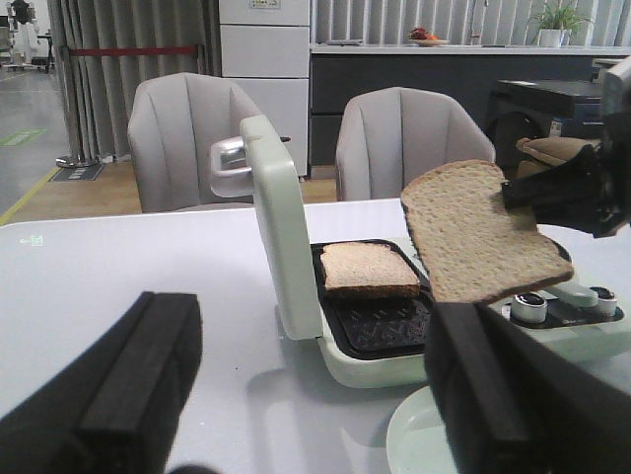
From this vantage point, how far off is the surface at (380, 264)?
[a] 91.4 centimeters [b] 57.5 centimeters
b
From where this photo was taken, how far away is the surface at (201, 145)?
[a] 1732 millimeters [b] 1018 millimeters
a
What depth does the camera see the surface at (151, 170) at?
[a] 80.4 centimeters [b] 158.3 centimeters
b
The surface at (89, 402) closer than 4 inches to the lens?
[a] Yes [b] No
a
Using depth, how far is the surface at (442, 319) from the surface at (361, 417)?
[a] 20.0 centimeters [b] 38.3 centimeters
b
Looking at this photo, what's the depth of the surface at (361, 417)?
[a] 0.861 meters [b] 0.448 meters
b
